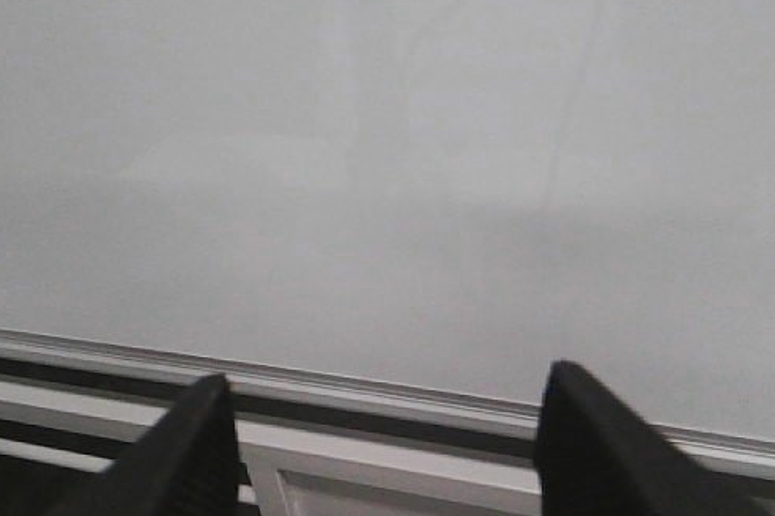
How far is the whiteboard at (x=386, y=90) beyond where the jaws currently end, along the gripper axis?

I'd say 20.6 centimeters.

